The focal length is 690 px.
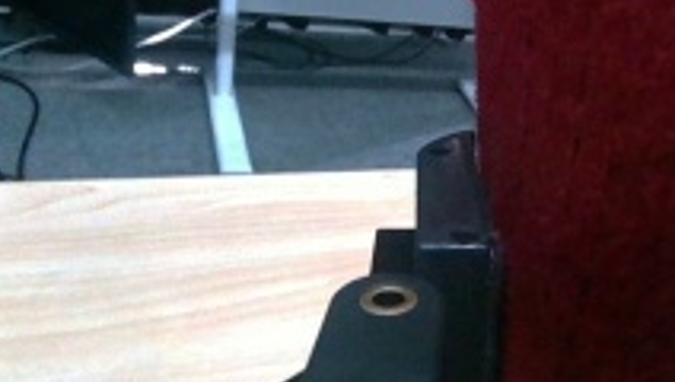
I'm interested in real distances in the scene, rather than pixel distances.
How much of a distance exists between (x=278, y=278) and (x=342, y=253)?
0.048 meters

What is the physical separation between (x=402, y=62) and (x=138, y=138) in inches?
34.68

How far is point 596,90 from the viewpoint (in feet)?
0.189

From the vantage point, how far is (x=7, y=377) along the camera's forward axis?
338mm

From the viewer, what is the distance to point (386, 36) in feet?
7.378

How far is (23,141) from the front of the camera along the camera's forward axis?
4.905 feet

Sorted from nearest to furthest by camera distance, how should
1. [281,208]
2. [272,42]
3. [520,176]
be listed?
1. [520,176]
2. [281,208]
3. [272,42]

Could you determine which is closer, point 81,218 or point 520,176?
point 520,176

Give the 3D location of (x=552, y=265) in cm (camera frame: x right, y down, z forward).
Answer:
(2.2, 0.8, 7.0)

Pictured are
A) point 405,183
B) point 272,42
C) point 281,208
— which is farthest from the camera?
point 272,42

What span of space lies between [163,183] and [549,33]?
17.04 inches

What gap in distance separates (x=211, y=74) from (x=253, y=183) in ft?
4.460

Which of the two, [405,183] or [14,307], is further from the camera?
[405,183]

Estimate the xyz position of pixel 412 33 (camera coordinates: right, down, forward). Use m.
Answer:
(0.252, -0.522, 2.262)

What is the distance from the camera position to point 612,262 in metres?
0.060

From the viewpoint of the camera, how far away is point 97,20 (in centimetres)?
155.0

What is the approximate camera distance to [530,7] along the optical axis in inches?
2.62

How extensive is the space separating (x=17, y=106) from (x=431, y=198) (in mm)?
1676

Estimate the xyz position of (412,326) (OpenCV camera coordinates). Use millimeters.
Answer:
(8, 14, 71)

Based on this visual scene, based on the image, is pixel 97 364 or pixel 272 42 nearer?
pixel 97 364

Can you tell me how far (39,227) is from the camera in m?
0.423

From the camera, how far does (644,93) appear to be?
0.173 feet

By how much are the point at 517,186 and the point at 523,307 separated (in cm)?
1.4
